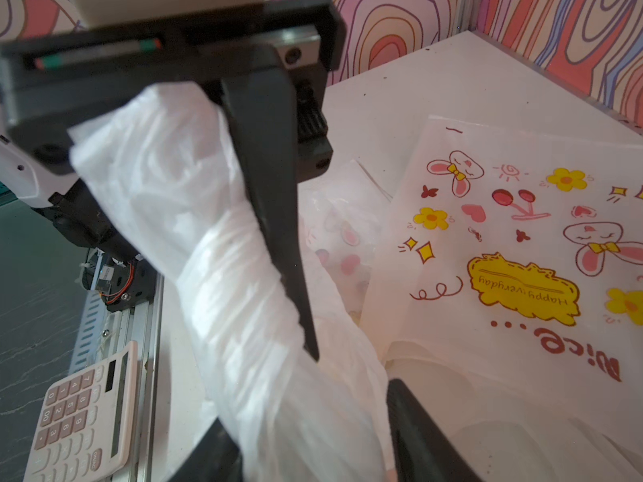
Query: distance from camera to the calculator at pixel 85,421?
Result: Around 302 mm.
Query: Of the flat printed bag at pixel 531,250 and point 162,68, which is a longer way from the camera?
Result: The flat printed bag at pixel 531,250.
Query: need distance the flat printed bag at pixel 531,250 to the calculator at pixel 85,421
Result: Around 542 mm.
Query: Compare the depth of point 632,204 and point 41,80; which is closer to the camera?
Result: Point 41,80.
